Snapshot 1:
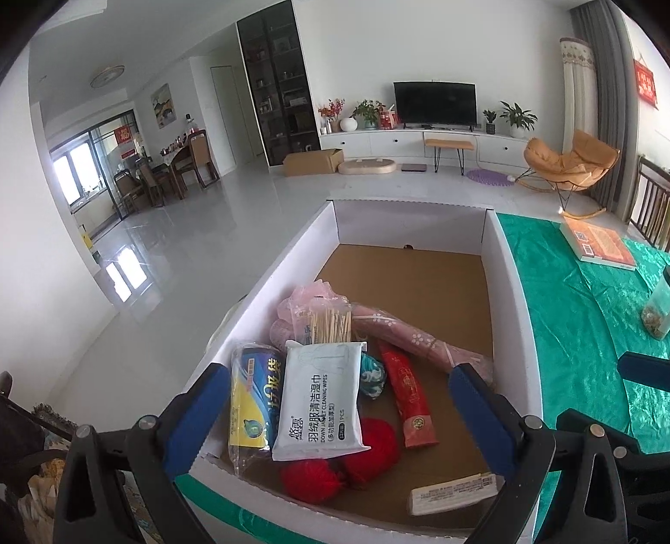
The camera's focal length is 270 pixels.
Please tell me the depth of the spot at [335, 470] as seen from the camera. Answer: About 0.180 meters.
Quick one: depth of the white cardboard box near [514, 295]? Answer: The depth is 0.229 meters.
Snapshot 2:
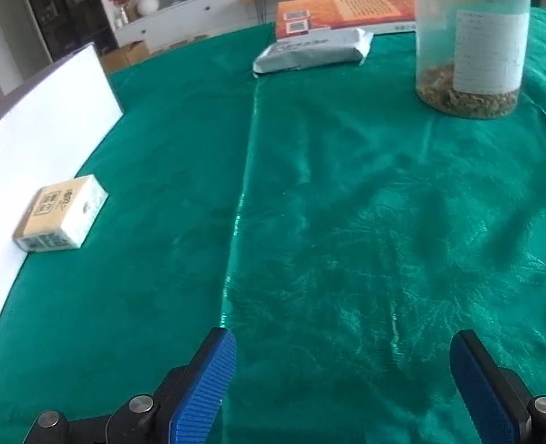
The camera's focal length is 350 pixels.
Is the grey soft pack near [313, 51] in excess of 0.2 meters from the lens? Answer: Yes.
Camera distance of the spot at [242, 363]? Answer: 0.137 meters or so.
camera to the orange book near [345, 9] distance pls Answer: 0.395 meters or so.
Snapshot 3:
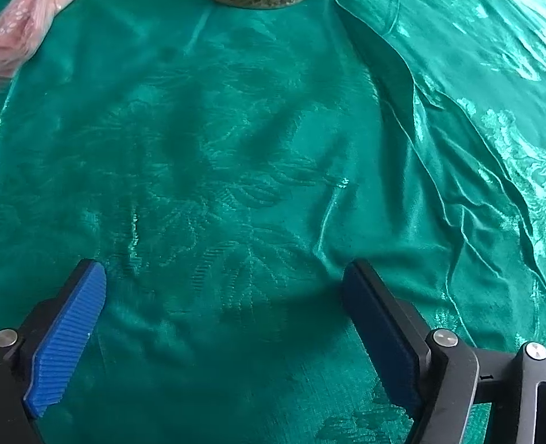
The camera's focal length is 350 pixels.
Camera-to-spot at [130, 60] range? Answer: Approximately 0.170 meters.
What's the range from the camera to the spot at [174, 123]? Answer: Roughly 0.151 meters from the viewpoint.
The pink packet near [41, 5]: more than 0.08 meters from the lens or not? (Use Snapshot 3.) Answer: Yes.
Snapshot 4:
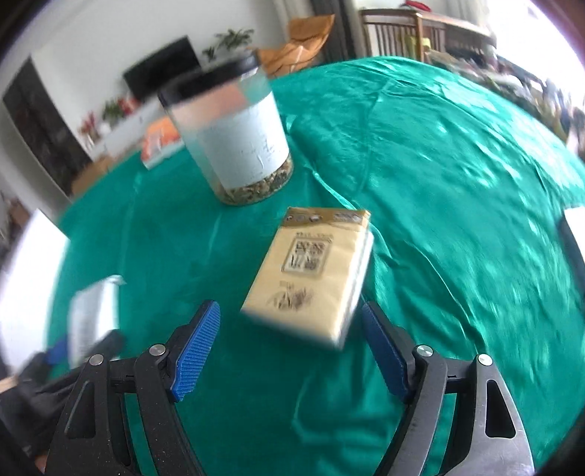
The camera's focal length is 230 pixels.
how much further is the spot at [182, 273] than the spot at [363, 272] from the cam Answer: Roughly 0.048 meters.
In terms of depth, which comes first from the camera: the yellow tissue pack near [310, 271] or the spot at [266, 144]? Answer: The yellow tissue pack near [310, 271], by the look of it.
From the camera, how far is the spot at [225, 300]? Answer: 0.149 meters from the camera.
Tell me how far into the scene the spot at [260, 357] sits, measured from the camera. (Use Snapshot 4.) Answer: Depth: 0.121 meters.
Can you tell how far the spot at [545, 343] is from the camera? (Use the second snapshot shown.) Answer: Its depth is about 0.100 meters.
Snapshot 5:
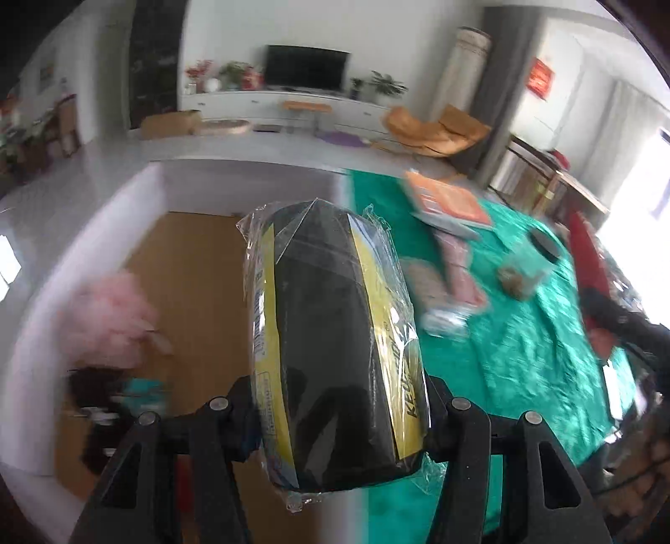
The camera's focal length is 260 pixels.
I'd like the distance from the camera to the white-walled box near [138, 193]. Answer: Around 0.292 meters.
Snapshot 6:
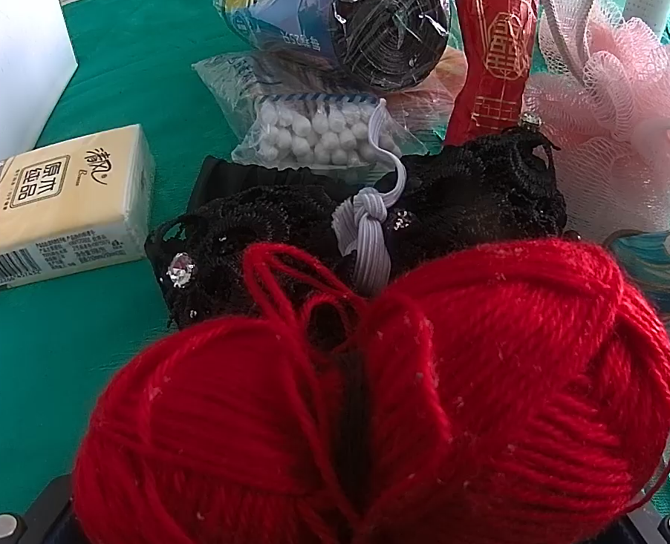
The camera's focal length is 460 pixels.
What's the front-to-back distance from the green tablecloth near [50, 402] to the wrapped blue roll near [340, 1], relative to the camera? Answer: Looks like 0.021 meters.
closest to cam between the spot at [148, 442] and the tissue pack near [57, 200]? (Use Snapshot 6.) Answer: Closer: the spot at [148, 442]
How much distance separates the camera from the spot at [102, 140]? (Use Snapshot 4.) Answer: That's 1.900 meters.
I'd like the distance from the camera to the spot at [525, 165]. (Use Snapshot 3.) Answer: Approximately 0.165 meters.
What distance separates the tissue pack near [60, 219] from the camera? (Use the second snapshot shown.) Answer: The camera is 0.219 meters from the tissue pack near [60, 219].
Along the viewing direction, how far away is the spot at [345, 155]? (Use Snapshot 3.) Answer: I'd estimate 0.152 meters.
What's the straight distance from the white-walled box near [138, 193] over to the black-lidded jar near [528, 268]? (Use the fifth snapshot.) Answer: About 0.644 meters apart.
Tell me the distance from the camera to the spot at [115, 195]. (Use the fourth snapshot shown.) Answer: It's roughly 0.311 meters from the lens.
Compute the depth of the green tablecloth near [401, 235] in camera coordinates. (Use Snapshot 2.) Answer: Roughly 0.158 meters.
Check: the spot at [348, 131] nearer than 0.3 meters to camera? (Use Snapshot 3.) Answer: Yes.
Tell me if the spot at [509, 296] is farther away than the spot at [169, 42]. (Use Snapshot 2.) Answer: No.
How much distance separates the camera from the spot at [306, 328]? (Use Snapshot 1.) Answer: Approximately 0.270 meters.
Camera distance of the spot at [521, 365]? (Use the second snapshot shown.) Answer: About 0.098 meters.
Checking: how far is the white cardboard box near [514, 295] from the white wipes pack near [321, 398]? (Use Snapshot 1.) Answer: Best guess: 0.215 meters.
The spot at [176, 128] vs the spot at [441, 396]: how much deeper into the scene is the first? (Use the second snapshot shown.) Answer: The spot at [176, 128] is farther by 0.203 meters.
